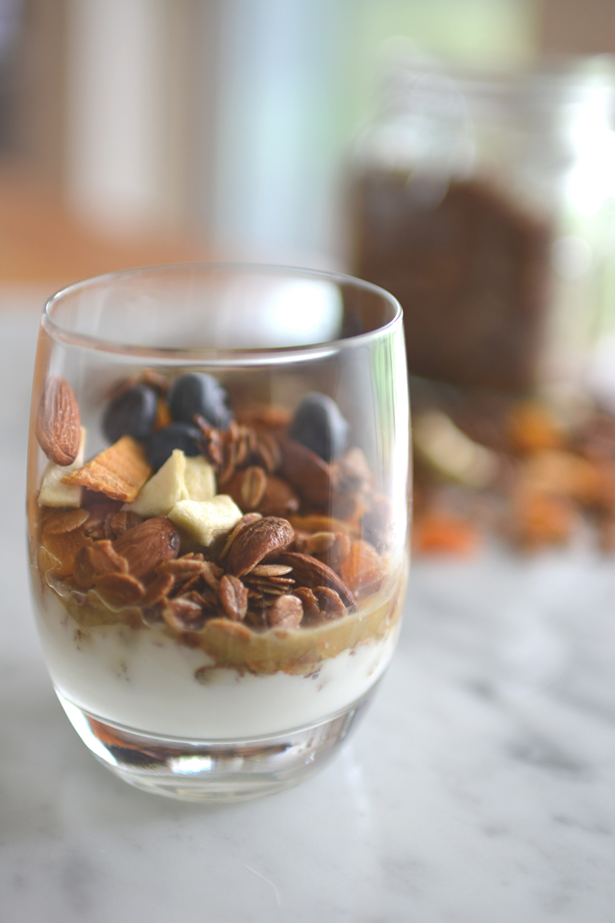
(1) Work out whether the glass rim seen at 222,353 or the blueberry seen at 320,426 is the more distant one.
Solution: the blueberry
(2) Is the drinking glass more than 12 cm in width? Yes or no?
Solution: no
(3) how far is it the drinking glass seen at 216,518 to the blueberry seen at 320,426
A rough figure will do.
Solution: roughly 3 cm
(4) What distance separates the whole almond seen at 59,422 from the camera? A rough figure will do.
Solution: roughly 27 cm
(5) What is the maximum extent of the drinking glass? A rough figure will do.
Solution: roughly 10 cm
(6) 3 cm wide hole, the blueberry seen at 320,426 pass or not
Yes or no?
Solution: yes
